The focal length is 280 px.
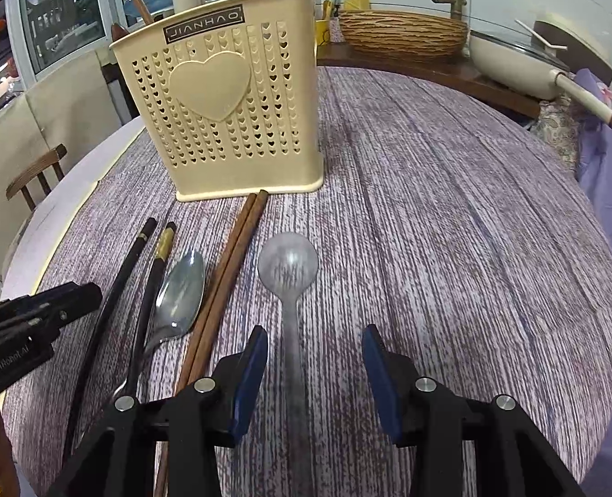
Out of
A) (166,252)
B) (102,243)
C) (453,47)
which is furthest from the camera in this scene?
(453,47)

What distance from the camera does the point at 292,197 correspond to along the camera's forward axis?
21.7 cm

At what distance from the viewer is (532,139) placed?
0.276 metres

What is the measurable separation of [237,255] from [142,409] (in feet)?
0.397

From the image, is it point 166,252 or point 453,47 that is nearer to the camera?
point 166,252

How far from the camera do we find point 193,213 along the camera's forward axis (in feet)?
0.717

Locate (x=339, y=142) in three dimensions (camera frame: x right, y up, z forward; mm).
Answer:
(33, 108, 268)

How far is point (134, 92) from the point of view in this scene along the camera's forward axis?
0.488ft

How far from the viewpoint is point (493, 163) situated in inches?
9.17

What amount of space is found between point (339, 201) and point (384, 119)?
173mm

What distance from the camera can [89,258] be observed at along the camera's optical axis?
0.658 feet

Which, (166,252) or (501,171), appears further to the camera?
(501,171)

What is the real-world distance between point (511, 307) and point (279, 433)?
15.0 centimetres

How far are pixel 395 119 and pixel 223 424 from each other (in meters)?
0.346

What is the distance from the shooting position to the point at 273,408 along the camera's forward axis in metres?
0.117

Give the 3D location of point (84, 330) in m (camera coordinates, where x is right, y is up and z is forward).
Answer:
(-0.165, -0.058, 0.152)

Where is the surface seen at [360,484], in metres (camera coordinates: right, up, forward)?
(0.023, -0.103, 0.088)

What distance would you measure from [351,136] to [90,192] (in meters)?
0.335

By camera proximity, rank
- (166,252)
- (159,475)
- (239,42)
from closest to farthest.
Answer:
(159,475)
(239,42)
(166,252)

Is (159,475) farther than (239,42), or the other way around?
(239,42)

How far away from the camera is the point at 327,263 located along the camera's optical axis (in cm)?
17.1

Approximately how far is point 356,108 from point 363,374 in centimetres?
32.7

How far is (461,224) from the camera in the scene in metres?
0.183
